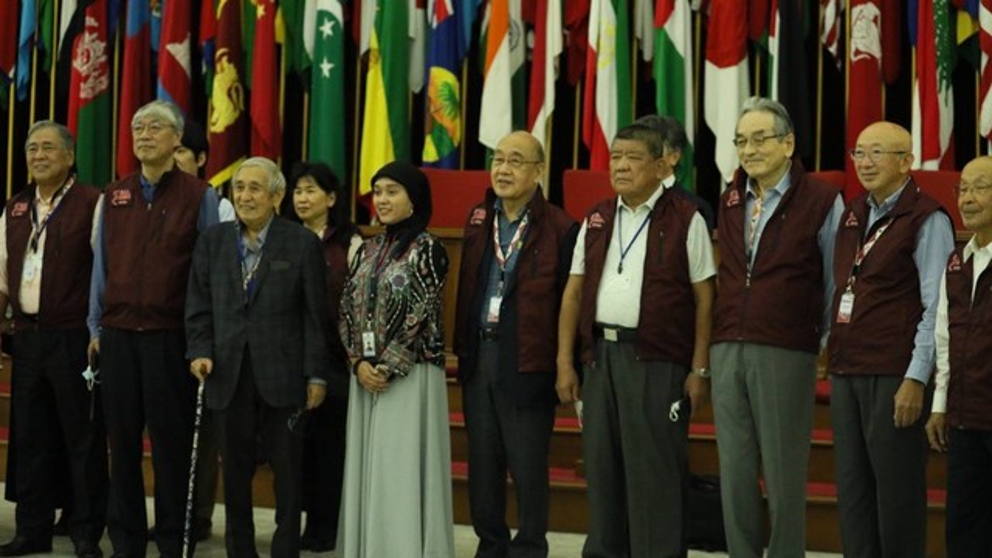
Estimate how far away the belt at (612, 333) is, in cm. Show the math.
Edge pixels: (592, 331), (637, 336)
Actual span: about 15.2 cm
Span in pixels = sqrt((637 - 592)^2 + (336 - 331)^2) = 45 px
Focal length: about 1540 px
Distance = focal length * actual span / span in pixels = 1540 * 15.2 / 45 = 520.2 cm
